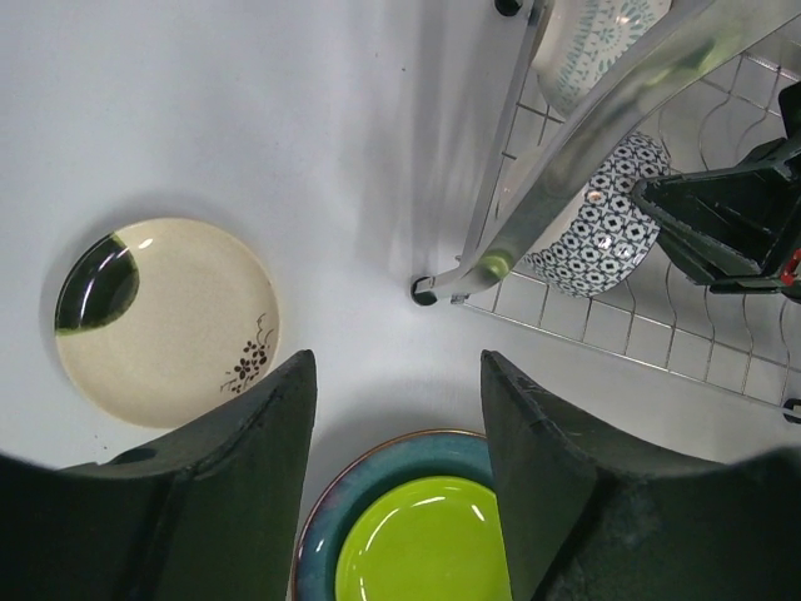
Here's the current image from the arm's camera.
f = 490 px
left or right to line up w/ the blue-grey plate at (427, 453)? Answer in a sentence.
To grasp the blue-grey plate at (427, 453), the jaws have to slide right.

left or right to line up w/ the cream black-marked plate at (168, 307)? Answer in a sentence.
To grasp the cream black-marked plate at (168, 307), the jaws have to slide left.

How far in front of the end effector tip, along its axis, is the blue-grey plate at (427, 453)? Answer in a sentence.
Measured along the approach axis, the fingertips are short of the blue-grey plate at (427, 453) by 0.068m.

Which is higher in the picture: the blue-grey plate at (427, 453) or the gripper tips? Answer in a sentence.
In the picture, the gripper tips appear higher than the blue-grey plate at (427, 453).

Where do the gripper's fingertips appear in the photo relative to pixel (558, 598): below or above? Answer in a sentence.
In the photo, the gripper's fingertips are above pixel (558, 598).

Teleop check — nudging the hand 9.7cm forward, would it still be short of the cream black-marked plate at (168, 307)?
Yes.

